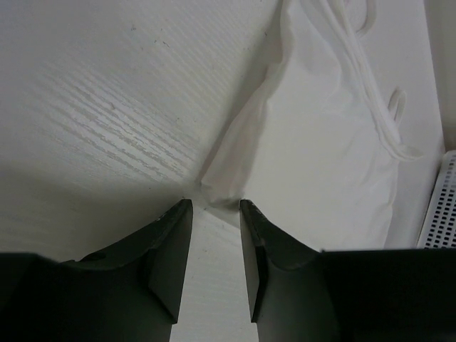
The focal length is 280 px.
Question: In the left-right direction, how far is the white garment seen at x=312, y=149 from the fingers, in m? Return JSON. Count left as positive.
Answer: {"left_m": -0.081}

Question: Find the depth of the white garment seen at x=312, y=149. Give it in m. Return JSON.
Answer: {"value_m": 0.234}

